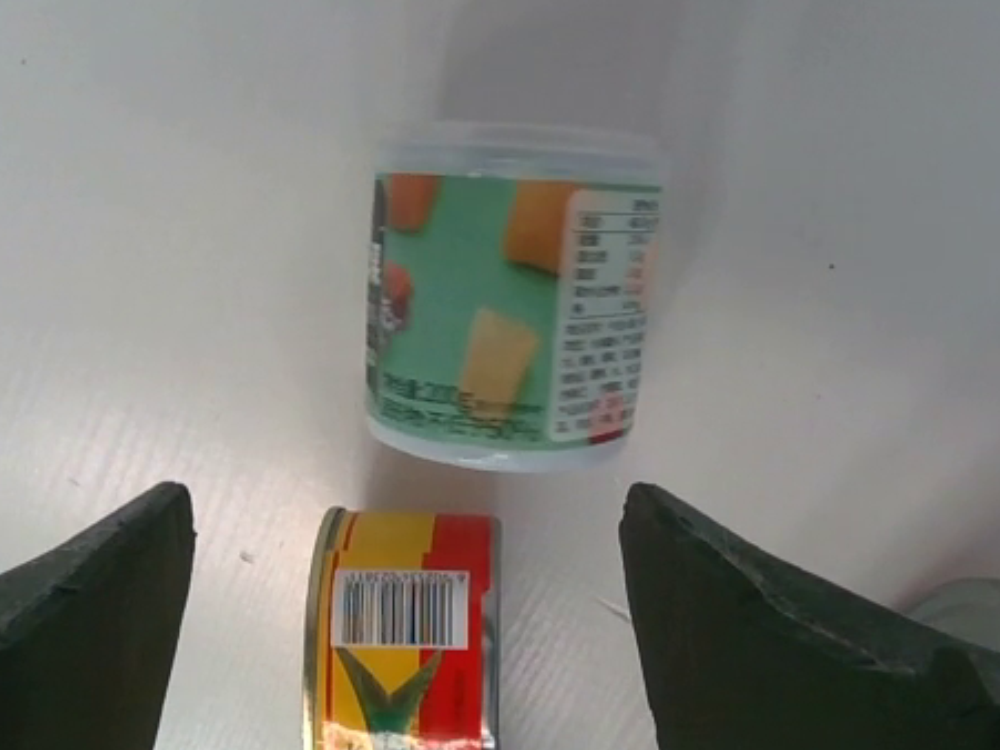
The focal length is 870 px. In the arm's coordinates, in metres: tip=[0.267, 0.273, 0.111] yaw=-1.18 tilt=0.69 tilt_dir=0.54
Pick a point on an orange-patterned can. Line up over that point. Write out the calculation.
Orange-patterned can: at (402, 600)
Spot straight below the gripper: (428, 440)
Error right in the image ~ -0.006 m
Error up in the image ~ -0.039 m
Image right, in the arm's axes = (cos(yaw), sin(yaw)) = (cos(-1.18), sin(-1.18)) = (0.381, -0.925)
Image up, in the arm's axes = (-sin(yaw), cos(yaw)) = (0.925, 0.381)
Move = error right * image right + error up * image up = -0.006 * (0.381, -0.925) + (-0.039) * (0.925, 0.381) = (-0.038, -0.009) m
New position = tip + move = (0.267, 0.273) + (-0.038, -0.009) = (0.229, 0.264) m
Length of the move = sqrt((-0.038)**2 + (-0.009)**2) = 0.039 m
Lined up before the move (within 0.02 m)? 0.039 >= 0.02, so no
